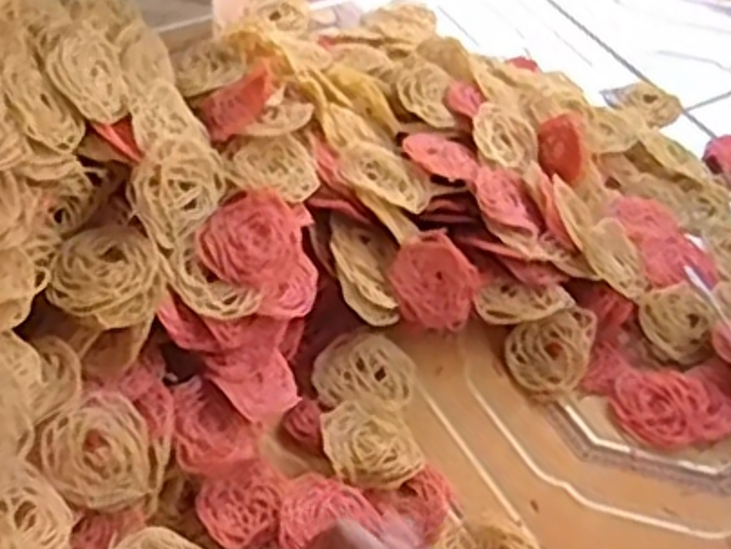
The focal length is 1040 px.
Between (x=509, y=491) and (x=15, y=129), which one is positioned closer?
(x=15, y=129)

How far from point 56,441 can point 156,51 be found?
0.27m

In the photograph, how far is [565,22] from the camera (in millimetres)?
1008

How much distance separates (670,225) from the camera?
0.77 meters

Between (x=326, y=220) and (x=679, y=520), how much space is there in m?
0.29

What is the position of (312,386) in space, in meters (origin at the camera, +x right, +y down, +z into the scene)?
(-0.035, 0.073, 0.675)

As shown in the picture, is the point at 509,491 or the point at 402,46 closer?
the point at 509,491

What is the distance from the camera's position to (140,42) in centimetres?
66.6

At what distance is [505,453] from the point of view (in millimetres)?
663

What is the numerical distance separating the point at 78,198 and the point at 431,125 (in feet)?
0.88

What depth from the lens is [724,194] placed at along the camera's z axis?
33.00 inches

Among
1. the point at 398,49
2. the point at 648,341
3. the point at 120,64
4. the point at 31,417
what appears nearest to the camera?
the point at 31,417

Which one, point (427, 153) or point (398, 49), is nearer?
point (427, 153)

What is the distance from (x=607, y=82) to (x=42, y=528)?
2.140 ft

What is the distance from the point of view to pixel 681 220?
79.3 cm

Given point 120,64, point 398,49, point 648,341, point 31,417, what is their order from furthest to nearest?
point 398,49, point 648,341, point 120,64, point 31,417

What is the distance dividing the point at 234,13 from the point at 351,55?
177 mm

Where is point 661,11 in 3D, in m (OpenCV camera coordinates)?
(0.303, -0.268, 1.052)

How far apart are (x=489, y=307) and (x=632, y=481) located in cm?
14.5

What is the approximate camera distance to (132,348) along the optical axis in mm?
597

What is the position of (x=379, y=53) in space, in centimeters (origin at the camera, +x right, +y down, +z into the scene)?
(1.2, -18.7, 87.2)

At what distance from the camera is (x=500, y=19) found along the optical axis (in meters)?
1.02

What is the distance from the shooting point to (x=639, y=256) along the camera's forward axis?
736 mm
